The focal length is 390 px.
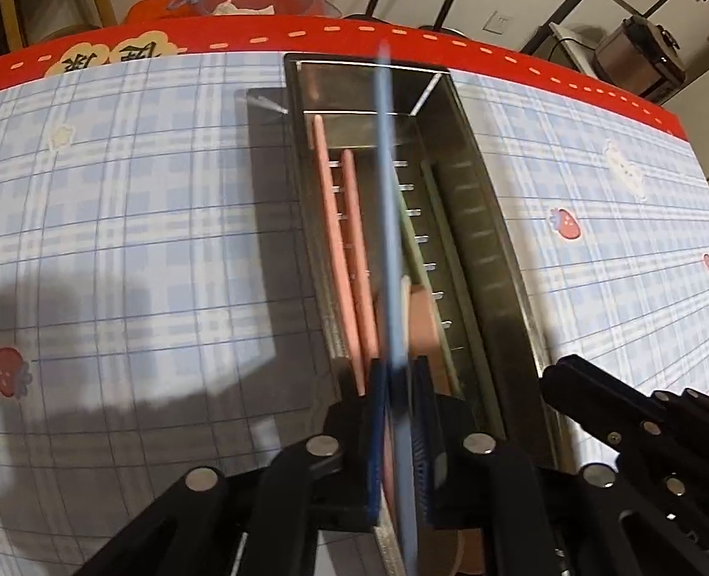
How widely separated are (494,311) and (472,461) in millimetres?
122

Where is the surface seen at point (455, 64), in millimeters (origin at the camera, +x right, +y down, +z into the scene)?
(76, -177, 263)

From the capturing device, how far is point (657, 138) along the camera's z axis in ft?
1.141

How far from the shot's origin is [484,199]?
0.181 meters

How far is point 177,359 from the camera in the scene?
159 millimetres

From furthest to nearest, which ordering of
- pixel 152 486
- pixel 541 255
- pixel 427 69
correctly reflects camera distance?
1. pixel 541 255
2. pixel 427 69
3. pixel 152 486

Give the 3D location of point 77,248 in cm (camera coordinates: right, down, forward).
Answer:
(-13.9, -1.8, 15.6)

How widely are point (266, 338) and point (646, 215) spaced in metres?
0.347

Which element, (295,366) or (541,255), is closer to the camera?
(295,366)

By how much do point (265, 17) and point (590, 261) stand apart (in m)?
0.298

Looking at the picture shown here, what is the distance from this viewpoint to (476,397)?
19.0 cm

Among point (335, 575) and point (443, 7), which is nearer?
point (335, 575)

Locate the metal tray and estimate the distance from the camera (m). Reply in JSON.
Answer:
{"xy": [498, 250], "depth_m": 0.177}

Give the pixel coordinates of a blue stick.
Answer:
(391, 250)

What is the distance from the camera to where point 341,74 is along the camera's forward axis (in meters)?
0.187

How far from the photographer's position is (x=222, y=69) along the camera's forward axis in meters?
0.204

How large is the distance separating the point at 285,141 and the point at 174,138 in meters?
0.064

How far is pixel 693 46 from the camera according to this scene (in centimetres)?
96.2

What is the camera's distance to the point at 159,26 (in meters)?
0.202
